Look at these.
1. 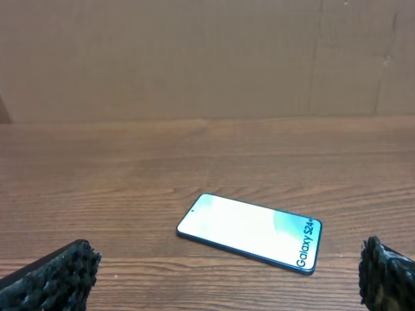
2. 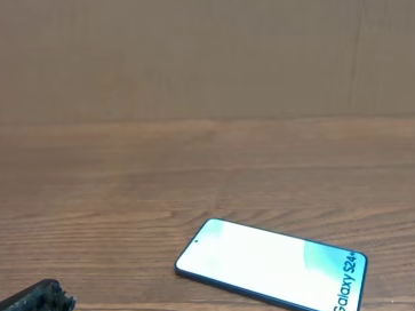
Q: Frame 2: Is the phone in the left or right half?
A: right
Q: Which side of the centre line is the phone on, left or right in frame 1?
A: right
